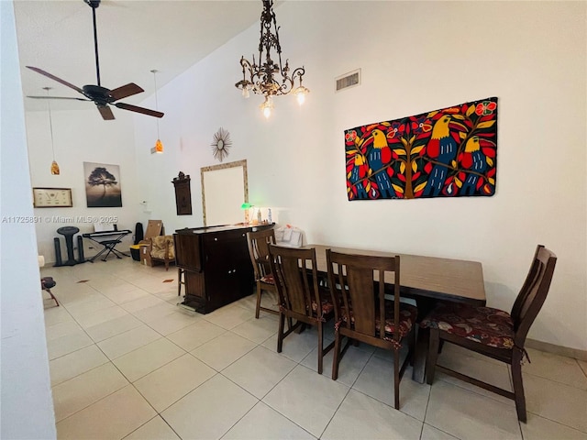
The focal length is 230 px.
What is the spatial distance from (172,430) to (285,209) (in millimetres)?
2824

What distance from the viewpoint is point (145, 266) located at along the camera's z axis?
5.47m

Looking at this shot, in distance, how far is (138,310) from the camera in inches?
124

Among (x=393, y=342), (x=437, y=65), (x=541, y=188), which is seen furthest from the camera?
(x=437, y=65)

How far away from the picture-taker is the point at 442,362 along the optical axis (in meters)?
2.00

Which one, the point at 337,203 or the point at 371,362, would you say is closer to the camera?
the point at 371,362

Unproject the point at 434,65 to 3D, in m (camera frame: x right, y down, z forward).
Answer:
(1.44, -1.58, 2.39)

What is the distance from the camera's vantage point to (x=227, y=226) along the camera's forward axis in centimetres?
376

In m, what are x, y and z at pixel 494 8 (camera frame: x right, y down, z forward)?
(1.80, -1.89, 2.08)

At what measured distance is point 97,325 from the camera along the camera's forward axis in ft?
9.06

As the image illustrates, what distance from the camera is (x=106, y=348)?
91.0 inches

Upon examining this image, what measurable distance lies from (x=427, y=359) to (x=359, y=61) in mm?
3176

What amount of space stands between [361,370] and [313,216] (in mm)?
2020

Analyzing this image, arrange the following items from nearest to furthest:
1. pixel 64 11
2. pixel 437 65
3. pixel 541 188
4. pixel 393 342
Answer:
pixel 393 342
pixel 541 188
pixel 437 65
pixel 64 11

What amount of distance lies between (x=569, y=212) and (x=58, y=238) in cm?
891

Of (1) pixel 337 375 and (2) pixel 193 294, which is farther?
(2) pixel 193 294

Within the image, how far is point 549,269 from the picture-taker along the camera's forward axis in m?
1.27

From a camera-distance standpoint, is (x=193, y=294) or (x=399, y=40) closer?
(x=399, y=40)

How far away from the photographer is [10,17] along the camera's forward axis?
783 mm

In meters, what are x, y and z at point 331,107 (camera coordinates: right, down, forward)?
(0.51, -1.50, 3.12)

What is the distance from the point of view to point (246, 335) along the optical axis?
97.2 inches

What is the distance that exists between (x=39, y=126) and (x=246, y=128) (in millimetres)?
5314

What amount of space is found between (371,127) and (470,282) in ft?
6.41
